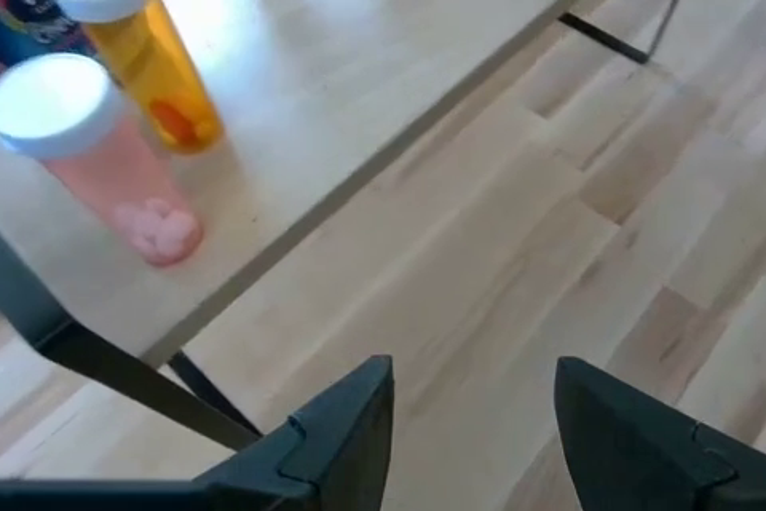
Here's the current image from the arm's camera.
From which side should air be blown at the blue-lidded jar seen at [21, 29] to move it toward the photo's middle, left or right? left
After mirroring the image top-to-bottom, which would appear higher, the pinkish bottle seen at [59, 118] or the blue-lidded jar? the pinkish bottle
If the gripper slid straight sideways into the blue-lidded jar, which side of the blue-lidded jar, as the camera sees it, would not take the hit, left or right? left
